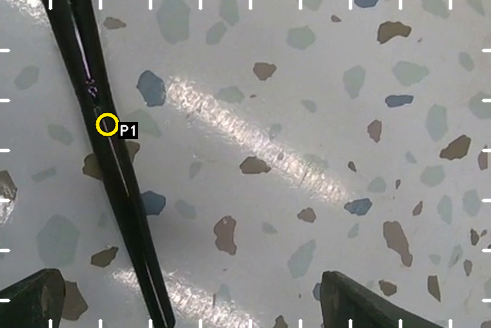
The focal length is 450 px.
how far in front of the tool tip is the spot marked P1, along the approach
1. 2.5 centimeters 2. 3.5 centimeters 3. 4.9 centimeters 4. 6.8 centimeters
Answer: 4
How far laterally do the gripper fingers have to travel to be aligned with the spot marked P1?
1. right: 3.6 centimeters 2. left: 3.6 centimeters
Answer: 2
